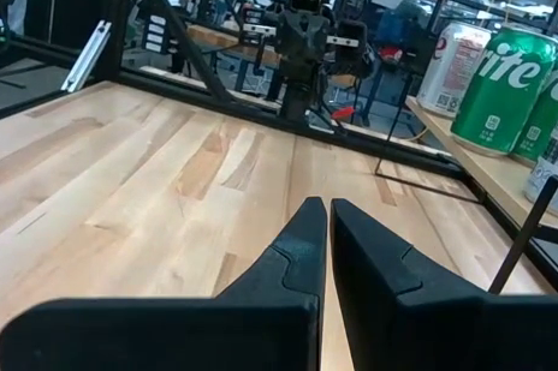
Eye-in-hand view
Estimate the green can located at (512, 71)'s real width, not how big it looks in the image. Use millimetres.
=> 63 millimetres
